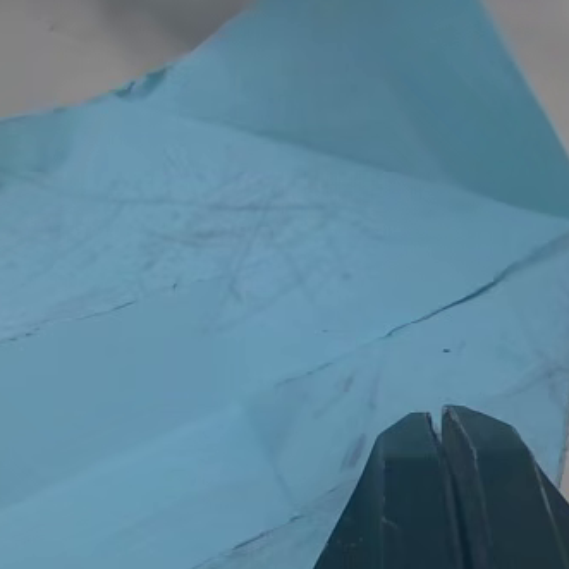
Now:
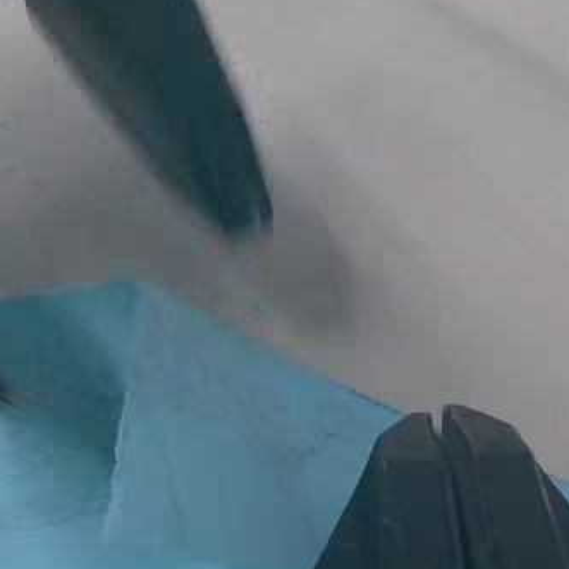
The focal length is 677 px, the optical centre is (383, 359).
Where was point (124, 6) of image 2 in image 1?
out of view
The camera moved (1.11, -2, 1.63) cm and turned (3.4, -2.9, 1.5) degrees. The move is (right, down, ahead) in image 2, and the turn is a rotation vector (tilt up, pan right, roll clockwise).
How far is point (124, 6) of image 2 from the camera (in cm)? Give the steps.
Same point in image 1: out of view, so can't triangulate
Depth by eye ~ 8.9 cm
